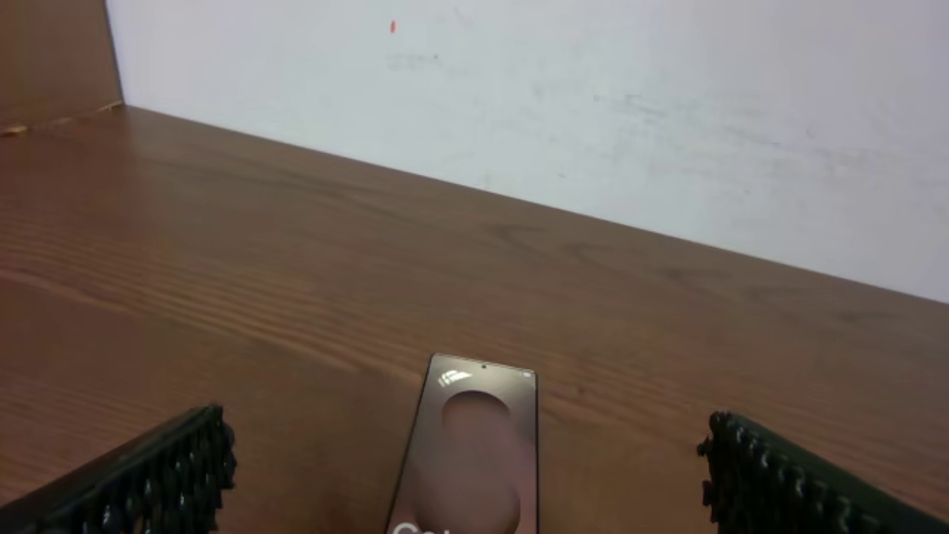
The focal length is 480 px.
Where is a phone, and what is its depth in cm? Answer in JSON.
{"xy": [466, 490], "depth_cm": 26.1}
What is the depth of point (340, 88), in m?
0.580
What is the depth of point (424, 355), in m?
0.348
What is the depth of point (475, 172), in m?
0.610
